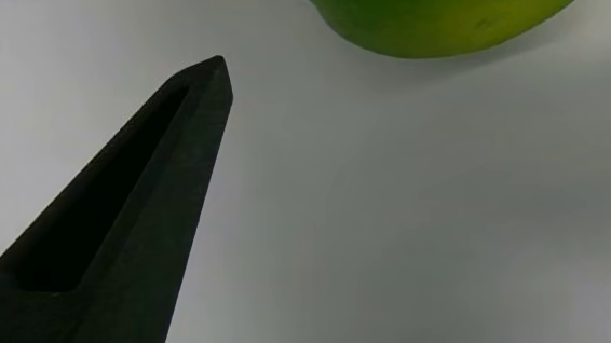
Okay, how far behind the spot at column 193, row 176 does the spot at column 398, row 260 sit? In inches, please. Reply in plain English. -> The range offset of the spot at column 398, row 260 beyond the spot at column 193, row 176 is 3.5 inches.
Estimate the distance that separates the spot at column 145, row 206 and the spot at column 193, row 176. In inches, please. Reply in plain English. -> The distance separating the spot at column 145, row 206 and the spot at column 193, row 176 is roughly 0.8 inches.
i need the depth for the spot at column 269, row 189
In inches, please. Reply in plain English. -> The spot at column 269, row 189 appears at a camera distance of 8.4 inches.
Looking at this photo, what's the depth of the spot at column 526, row 311? In inches, please. Reply in plain English. -> In this image, the depth of the spot at column 526, row 311 is roughly 7.3 inches.
how far apart the spot at column 526, row 311 and the spot at column 405, row 139
In inches, please. Reply in plain English. -> The vector from the spot at column 526, row 311 to the spot at column 405, row 139 has a length of 2.2 inches.
Estimate how far from the lens the spot at column 405, row 139 is. In inches, please. Reply in plain English. -> Seen from the camera, the spot at column 405, row 139 lies at a depth of 7.7 inches.
